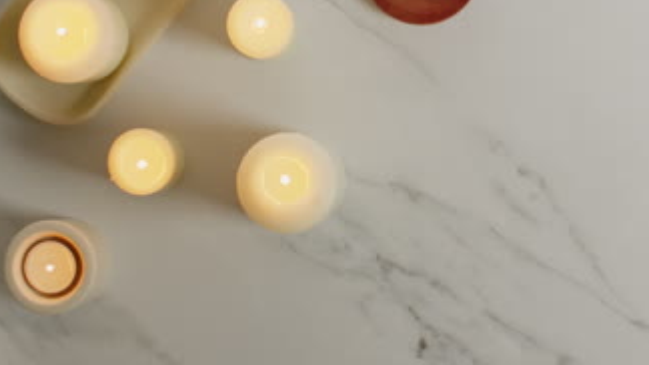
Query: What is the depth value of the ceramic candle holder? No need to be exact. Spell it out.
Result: One hundred centimetres
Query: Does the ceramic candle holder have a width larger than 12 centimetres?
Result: No
